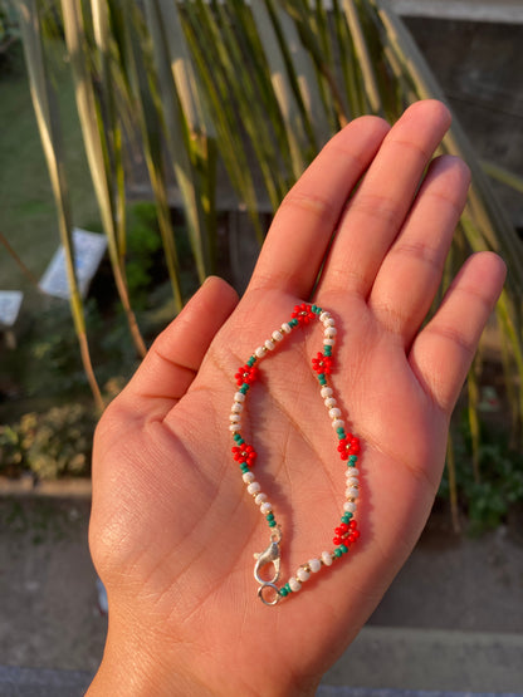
I'd like the distance from the camera to the beaded bracelet located at (x=249, y=456).
a: 0.266 meters
b: 0.123 meters
c: 0.181 meters
Answer: a
Any idea how wide the silver lobster clasp located at (x=267, y=560) is? (in m)
Answer: 0.007 meters
How long does the silver lobster clasp located at (x=267, y=560) measure from end to end? (in m)
Answer: 0.014 meters
width of the beaded bracelet located at (x=249, y=456)?
a: 0.038 meters
b: 0.008 meters
c: 0.023 meters
d: 0.014 meters
Answer: a
i need the depth for the silver lobster clasp located at (x=267, y=560)
a: 0.251 meters
b: 0.423 meters
c: 0.150 meters
d: 0.089 meters
Answer: a
